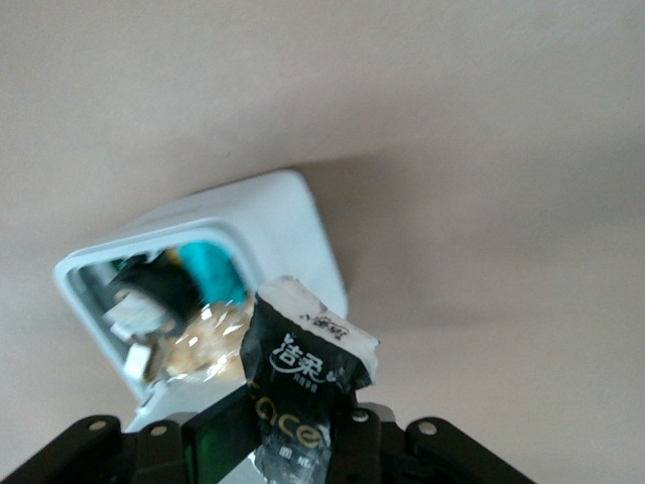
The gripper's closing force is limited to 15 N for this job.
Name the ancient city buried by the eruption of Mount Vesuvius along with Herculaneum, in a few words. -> Pompeii
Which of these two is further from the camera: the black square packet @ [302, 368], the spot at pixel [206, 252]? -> the spot at pixel [206, 252]
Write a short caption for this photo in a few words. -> Gripper holding a black packet near a white bin
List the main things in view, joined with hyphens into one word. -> packet-container-gripper
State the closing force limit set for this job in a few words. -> 15 N
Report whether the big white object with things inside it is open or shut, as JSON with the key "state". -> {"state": "open"}
